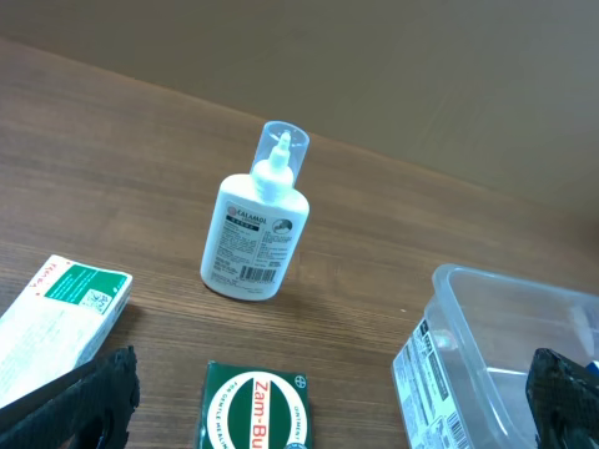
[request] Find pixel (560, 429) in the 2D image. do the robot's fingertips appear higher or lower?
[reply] higher
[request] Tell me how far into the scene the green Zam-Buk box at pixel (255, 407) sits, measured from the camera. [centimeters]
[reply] 22.3
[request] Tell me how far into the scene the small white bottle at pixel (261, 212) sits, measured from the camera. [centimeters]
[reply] 26.4
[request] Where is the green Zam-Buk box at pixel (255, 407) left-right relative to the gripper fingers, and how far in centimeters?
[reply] left: 4.4
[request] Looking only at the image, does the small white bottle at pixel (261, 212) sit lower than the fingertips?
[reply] no
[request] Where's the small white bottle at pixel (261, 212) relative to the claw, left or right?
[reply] left
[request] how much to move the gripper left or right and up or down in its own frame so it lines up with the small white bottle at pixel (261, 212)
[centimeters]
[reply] left: 4.8 / down: 3.7
